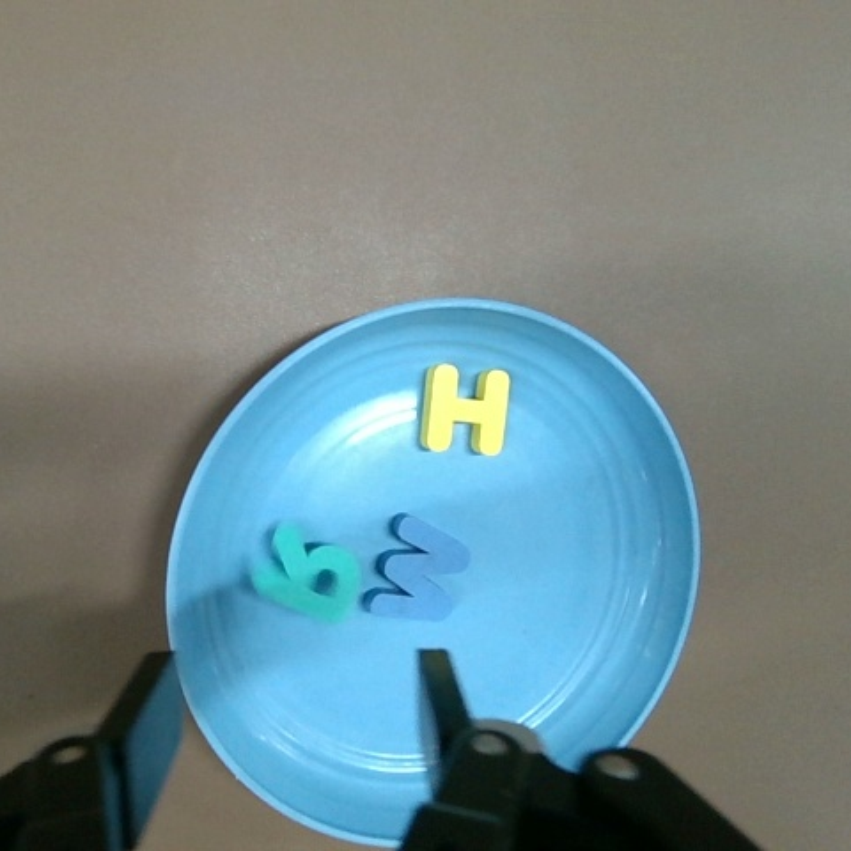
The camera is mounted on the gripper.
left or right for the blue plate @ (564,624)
right
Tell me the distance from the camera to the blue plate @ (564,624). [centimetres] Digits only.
27
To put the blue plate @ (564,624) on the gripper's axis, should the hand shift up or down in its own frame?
down
